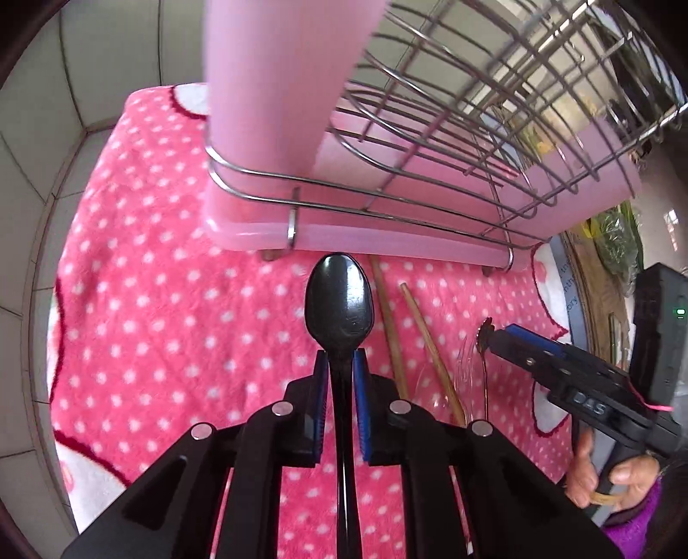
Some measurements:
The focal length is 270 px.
**From where this photo was taken, how far away is point [330, 294]? Answer in a sentence.**
Point [330, 294] sits about 0.130 meters away.

**How far away from the viewer does point [137, 246] sit? Tell me briefly.**
Approximately 0.128 meters.

**what is distance of point [345, 142] to the camera
Answer in a sentence.**
The depth is 0.103 meters.

**Point [414, 424] or point [320, 135]: which one is farther away from the camera? Tell me briefly.**
Farther: point [320, 135]

**the depth at point [118, 231]? Tell me briefly.**
Approximately 0.122 meters.

**Where along the depth axis is point [187, 305], counting from the camera? Answer in a sentence.**
Point [187, 305] sits about 0.133 meters away.

